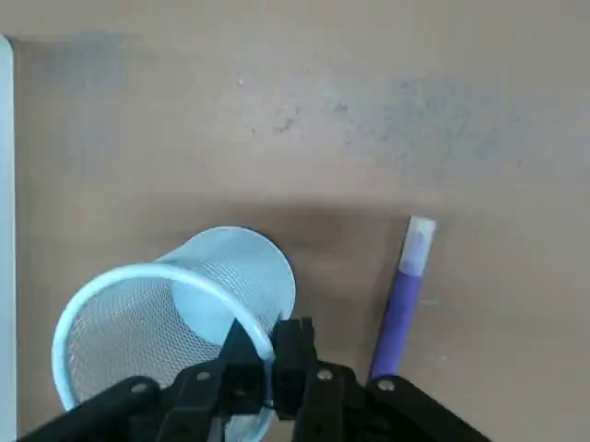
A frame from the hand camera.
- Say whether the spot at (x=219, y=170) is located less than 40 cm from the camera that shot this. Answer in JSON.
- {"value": true}
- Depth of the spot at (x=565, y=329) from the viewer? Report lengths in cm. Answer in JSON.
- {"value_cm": 23.5}
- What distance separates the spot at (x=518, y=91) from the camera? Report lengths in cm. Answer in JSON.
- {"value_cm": 21.3}
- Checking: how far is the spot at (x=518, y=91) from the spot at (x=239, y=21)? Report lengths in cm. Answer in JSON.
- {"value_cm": 17.2}
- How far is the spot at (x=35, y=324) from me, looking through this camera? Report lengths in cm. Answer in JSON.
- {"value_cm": 24.0}
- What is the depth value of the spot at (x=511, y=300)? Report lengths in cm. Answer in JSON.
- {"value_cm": 23.3}
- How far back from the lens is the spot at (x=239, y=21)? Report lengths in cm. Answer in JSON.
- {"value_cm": 20.9}
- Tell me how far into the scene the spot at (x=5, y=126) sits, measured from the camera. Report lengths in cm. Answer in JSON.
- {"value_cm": 21.7}
